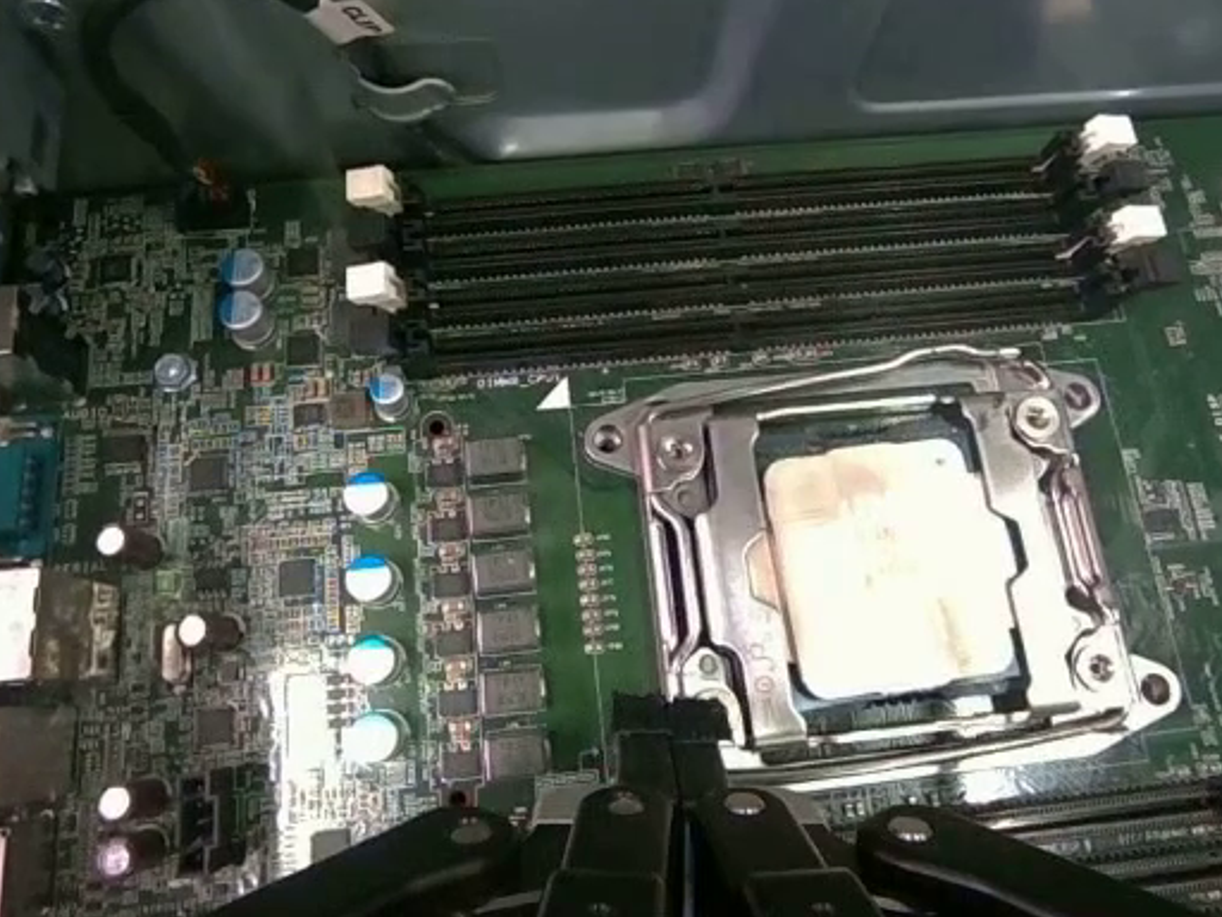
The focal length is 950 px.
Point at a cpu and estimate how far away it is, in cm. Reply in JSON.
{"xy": [900, 571], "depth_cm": 17.0}
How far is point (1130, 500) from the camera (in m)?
0.184
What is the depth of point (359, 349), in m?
0.170
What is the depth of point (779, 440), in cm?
18.2
